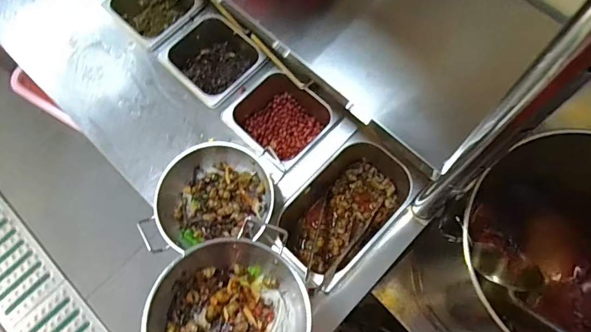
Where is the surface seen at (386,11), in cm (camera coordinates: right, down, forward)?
(19.1, -32.2, 89.7)

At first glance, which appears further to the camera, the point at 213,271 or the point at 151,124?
the point at 151,124

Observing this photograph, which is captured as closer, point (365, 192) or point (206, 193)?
point (206, 193)

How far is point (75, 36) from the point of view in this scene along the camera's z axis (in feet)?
2.920

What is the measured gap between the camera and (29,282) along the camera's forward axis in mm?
1510

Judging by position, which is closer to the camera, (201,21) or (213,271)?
(213,271)

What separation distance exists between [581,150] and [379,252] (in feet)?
1.395

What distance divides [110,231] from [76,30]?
813mm

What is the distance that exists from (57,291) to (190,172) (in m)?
1.075

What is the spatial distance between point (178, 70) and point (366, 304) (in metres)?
0.906

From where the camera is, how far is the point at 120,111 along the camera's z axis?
2.695 ft

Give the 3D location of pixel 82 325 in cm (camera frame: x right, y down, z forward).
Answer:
(-70.8, 53.1, 143.7)

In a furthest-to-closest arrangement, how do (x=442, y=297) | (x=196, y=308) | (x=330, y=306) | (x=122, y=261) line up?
1. (x=122, y=261)
2. (x=442, y=297)
3. (x=330, y=306)
4. (x=196, y=308)

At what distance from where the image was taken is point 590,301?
79.8cm

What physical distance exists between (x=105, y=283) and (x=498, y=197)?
49.45 inches

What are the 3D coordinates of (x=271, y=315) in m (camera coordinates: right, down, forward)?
(-0.030, 0.186, 0.539)

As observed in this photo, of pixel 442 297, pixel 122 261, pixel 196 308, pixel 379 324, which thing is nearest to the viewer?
pixel 196 308

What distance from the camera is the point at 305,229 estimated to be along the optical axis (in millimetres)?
794

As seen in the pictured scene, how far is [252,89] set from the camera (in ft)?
2.700

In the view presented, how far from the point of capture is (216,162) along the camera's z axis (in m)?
0.741

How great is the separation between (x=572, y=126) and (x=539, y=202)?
0.218 metres

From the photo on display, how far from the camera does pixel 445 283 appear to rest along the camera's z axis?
3.100 ft

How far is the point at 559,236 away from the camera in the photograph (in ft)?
2.804
